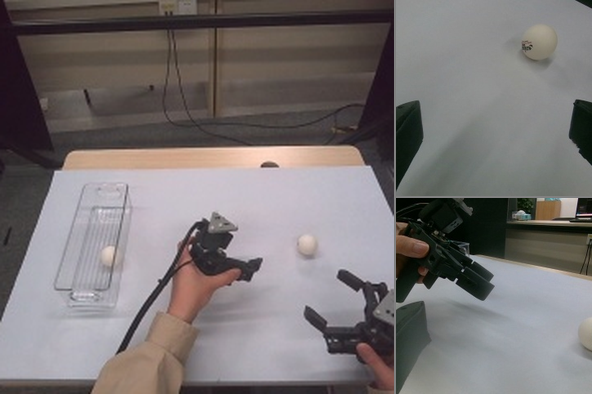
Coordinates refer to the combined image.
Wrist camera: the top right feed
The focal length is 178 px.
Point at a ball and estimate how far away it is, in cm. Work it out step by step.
Position in the image: (539, 41)
Opposite edges: (521, 42), (557, 42)
Apparent span = 557 - 521 = 36 px
Physical span ≈ 3.9 cm
Distance from the camera = focal length * physical span / apparent span = 178 * 3.9 / 36 = 19.3 cm
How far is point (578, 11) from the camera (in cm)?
31.6
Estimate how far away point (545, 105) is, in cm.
18.0
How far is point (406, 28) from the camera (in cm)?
21.0
